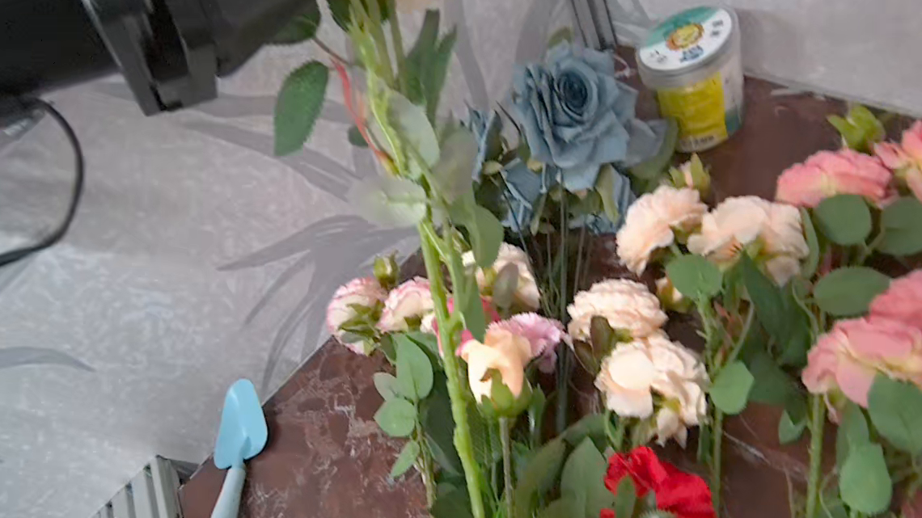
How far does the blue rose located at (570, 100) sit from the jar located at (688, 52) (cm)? Looks like 13.1 cm.
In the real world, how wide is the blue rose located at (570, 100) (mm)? I'd estimate 92 mm.
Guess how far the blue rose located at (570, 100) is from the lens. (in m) The camera is 0.412 m from the blue rose located at (570, 100).
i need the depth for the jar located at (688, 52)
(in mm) Around 460 mm.
